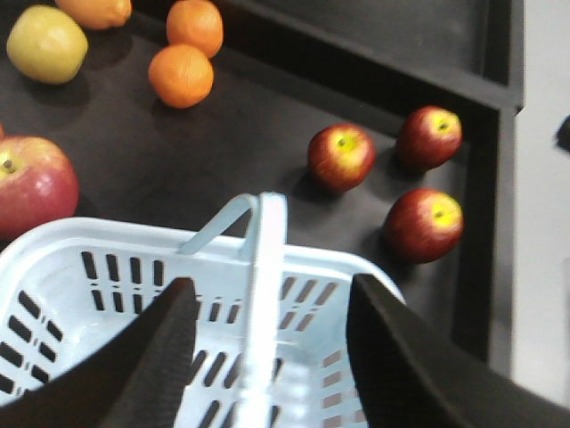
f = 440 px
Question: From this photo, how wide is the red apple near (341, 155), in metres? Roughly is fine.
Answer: I'd put it at 0.08 m.

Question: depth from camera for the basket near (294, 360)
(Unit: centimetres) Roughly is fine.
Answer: Somewhere near 43 cm.

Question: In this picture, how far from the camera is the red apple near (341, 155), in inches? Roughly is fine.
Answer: Maybe 19 in.

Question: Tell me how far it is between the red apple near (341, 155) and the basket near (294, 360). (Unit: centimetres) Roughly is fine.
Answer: It comes to 22 cm.

